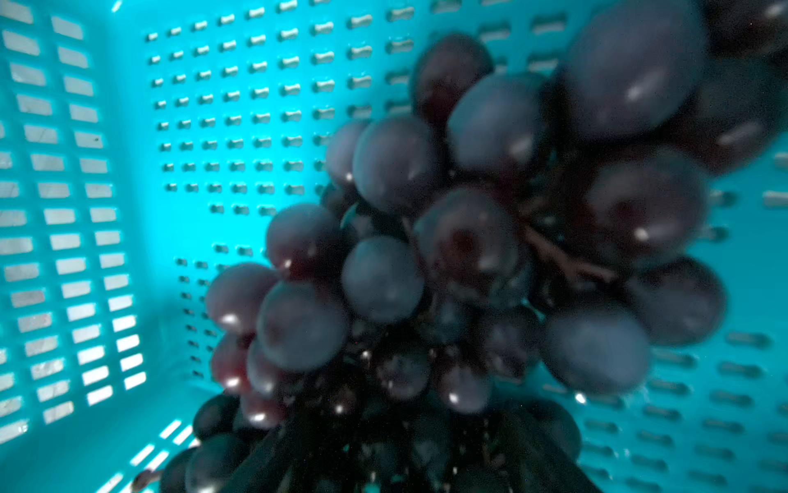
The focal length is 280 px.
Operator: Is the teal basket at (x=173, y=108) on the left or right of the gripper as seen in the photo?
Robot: Left
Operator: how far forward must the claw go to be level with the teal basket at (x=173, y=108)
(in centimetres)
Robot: ~7.8cm
